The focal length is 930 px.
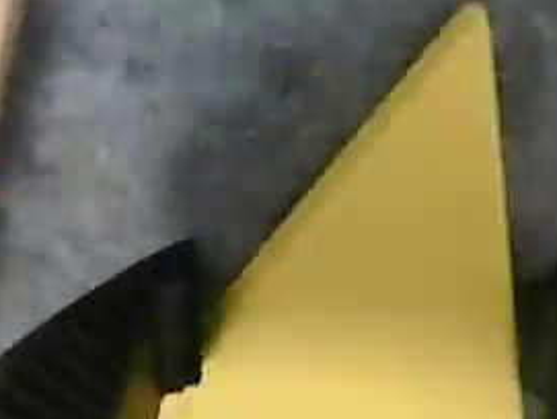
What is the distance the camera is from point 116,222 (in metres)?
0.117

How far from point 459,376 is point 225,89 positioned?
0.159 ft

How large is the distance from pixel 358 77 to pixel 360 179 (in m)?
0.012

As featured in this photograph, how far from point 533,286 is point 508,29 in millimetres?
35

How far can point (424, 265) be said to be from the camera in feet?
0.373

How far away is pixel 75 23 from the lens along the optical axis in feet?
0.337

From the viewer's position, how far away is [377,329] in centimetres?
11.9

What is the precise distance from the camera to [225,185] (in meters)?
0.113

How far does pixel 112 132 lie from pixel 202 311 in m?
0.028

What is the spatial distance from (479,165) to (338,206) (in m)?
0.017

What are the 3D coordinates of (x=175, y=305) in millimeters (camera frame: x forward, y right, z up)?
(112, -12, -11)

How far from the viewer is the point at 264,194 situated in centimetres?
11.3

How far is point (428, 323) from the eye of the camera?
11.8 centimetres

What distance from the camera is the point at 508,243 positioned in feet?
0.367

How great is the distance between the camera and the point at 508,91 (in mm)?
104

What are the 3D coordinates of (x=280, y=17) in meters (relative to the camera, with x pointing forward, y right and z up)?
(0.101, 0.000, 0.021)

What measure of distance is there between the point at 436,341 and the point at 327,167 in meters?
0.027

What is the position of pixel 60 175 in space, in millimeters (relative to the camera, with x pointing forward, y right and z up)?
(114, -27, 4)
